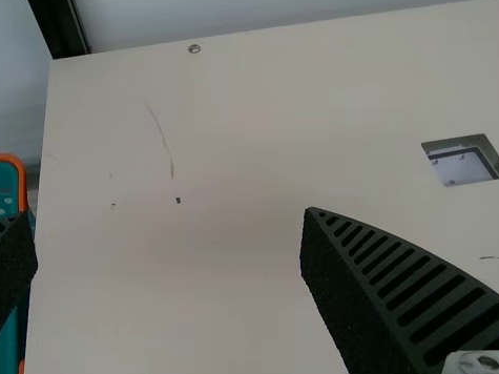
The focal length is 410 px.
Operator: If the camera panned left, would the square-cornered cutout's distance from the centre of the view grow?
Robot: Yes
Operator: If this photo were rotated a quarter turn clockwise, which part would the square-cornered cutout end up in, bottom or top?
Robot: Bottom
